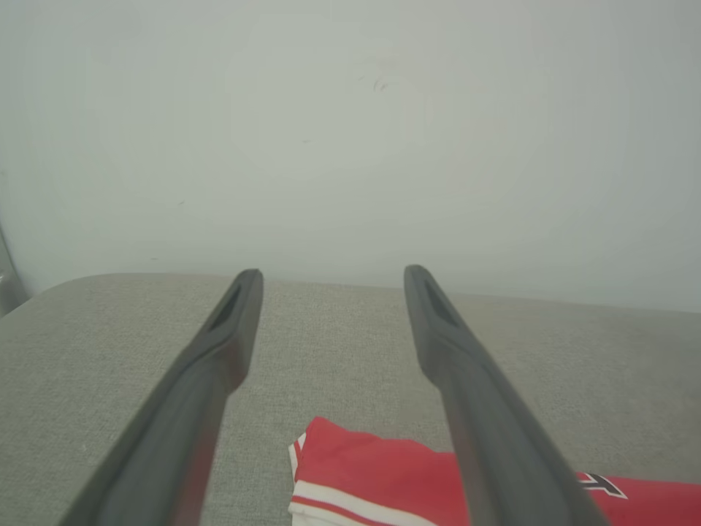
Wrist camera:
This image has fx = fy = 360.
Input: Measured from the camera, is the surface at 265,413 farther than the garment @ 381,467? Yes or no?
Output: yes
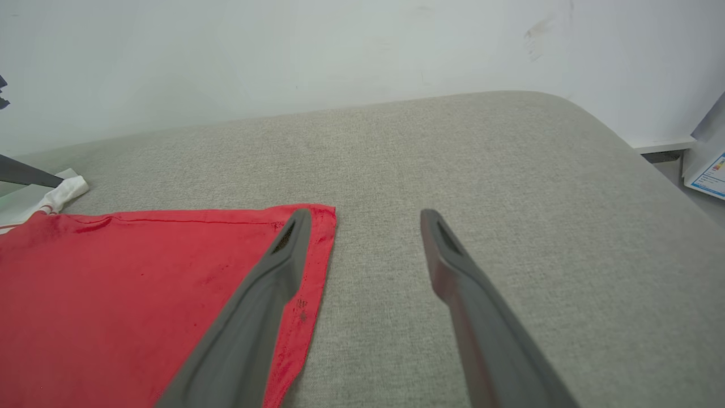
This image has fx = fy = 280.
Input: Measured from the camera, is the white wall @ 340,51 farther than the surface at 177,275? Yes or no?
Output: yes
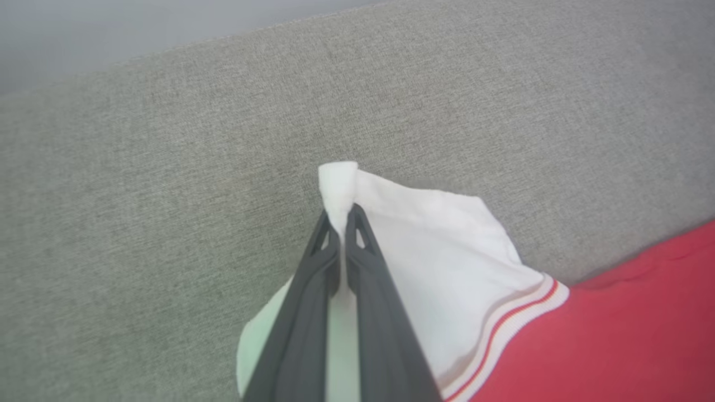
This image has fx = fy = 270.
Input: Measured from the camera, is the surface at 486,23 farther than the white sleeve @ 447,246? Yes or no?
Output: yes
